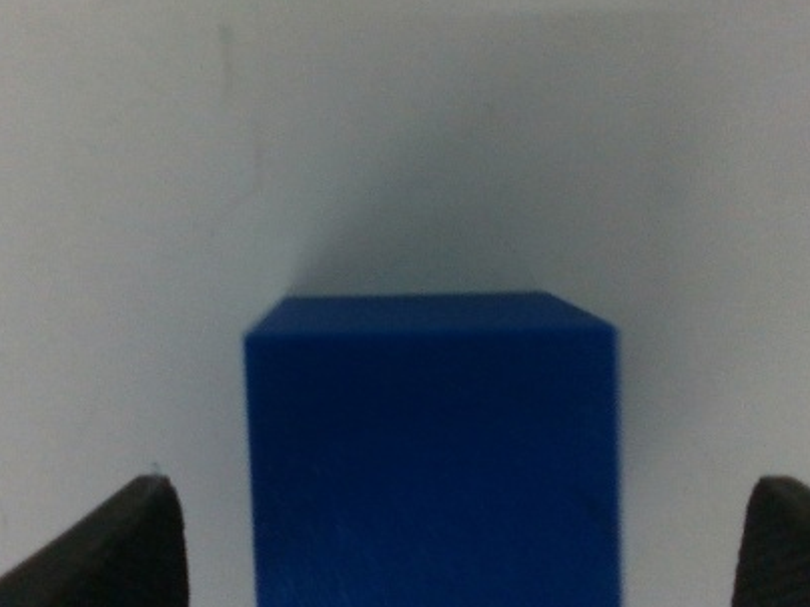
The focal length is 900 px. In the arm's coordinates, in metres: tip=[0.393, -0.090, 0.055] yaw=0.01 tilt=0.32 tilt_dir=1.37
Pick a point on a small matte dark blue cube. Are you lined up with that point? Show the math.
Small matte dark blue cube: at (434, 479)
Where the gripper would land: (455, 557)
Error right in the picture ≈ -0.003 m
Error up in the picture ≈ 0.011 m
Picture right, in the arm's axes = (cos(yaw), sin(yaw)) = (cos(0.01), sin(0.01)) = (1.000, 0.010)
Picture up, in the arm's axes = (-sin(yaw), cos(yaw)) = (-0.010, 1.000)
Move = error right * picture right + error up * picture up = -0.003 * (1.000, 0.010) + 0.011 * (-0.010, 1.000) = (-0.003, 0.011) m
New position = tip + move = (0.393, -0.090) + (-0.003, 0.011) = (0.390, -0.079) m
Length of the move = sqrt((-0.003)^2 + 0.011^2) = 0.011 m
Lined up (within 0.02 m)? 0.011 < 0.02, so yes
